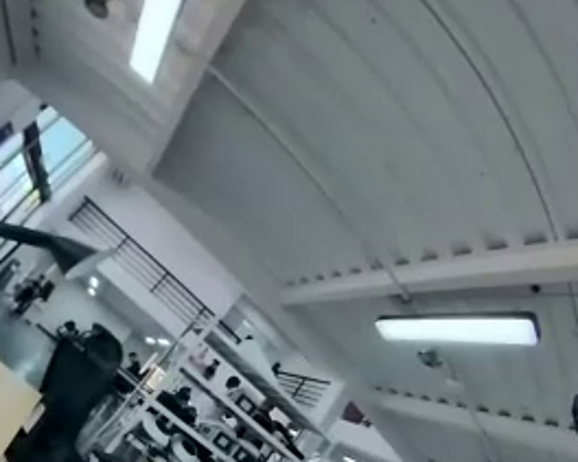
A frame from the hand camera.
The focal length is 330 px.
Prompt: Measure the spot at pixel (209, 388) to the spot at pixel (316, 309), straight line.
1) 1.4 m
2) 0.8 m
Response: 1)

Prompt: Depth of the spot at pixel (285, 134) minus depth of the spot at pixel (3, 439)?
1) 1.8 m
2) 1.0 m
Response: 1)

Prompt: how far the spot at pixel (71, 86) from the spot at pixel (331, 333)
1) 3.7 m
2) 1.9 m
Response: 1)

